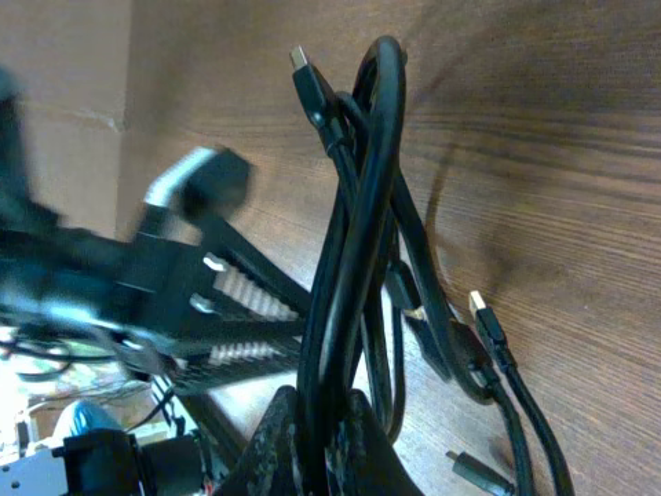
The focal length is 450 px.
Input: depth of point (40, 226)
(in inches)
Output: The camera is 8.5 in from point (40, 226).
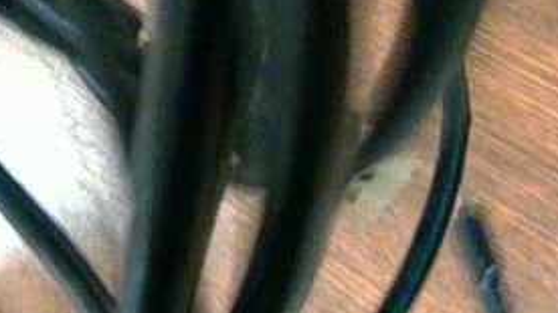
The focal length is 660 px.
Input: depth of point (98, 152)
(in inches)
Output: The camera is 11.8 in from point (98, 152).
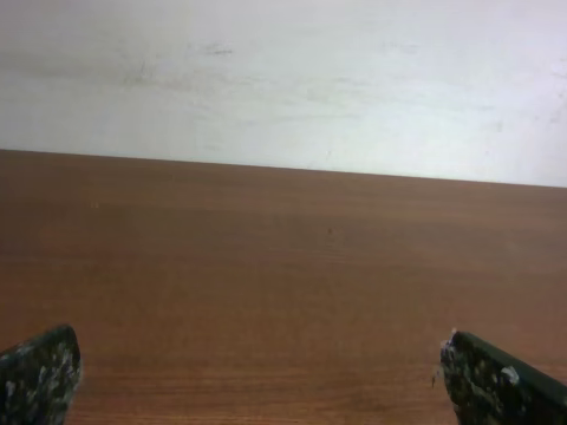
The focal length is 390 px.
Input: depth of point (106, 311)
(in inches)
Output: The camera is 12.8 in from point (106, 311).
